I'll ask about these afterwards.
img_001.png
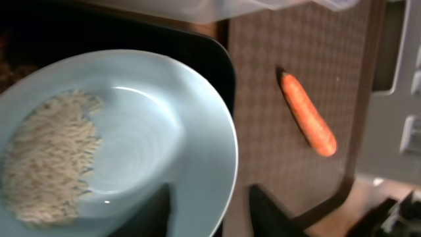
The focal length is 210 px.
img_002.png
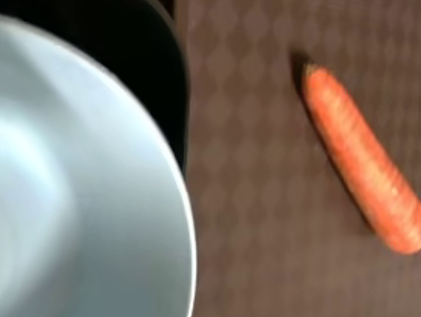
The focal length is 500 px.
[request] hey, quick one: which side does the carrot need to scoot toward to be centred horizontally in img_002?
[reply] left
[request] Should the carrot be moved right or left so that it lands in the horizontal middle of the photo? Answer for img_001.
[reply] left
